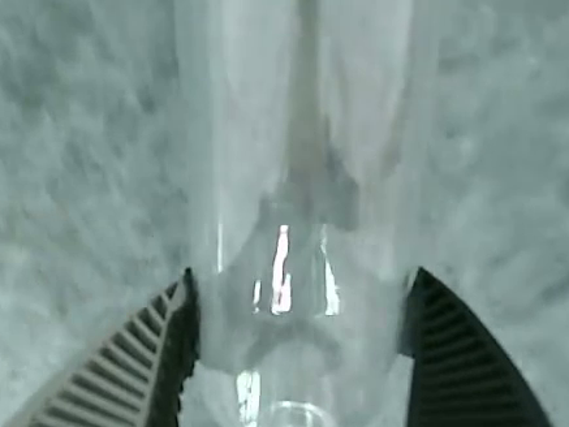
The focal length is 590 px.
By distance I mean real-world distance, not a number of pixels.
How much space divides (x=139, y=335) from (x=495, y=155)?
0.089 metres

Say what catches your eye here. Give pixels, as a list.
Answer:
- bottle (297,172)

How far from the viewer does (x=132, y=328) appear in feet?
0.390

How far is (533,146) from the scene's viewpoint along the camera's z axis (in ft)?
0.456

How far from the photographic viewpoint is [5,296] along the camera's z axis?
0.461 feet

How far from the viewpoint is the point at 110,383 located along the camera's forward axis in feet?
0.341

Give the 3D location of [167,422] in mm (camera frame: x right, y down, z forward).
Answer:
(-21, 37, 104)

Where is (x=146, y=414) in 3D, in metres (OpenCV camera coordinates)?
(-0.023, 0.034, 0.098)

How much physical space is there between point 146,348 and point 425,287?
0.061 meters

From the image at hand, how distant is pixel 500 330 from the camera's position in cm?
16.2

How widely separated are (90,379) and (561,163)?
114mm

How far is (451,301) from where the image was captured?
12.6cm

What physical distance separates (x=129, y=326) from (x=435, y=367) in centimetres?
6.0

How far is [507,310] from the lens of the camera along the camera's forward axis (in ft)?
0.523

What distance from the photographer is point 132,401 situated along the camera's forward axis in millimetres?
100

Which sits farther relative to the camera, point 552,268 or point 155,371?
point 552,268
